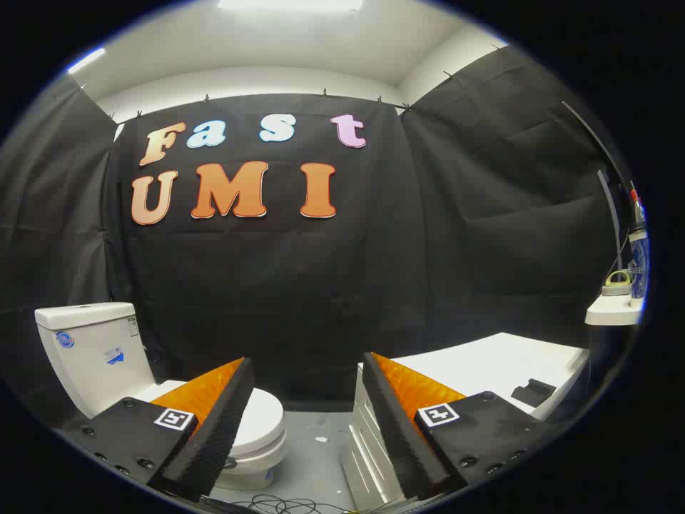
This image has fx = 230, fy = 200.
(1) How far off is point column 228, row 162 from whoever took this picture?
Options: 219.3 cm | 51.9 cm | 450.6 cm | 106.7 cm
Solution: 106.7 cm
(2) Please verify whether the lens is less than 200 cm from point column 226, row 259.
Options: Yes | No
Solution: Yes
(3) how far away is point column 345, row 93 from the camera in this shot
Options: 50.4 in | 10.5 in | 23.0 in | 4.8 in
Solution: 50.4 in
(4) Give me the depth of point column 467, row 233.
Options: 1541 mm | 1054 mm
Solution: 1054 mm
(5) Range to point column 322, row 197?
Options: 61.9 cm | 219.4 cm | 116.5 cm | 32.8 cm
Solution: 116.5 cm
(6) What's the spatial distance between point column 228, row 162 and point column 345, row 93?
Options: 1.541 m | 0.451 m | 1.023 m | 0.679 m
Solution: 1.023 m
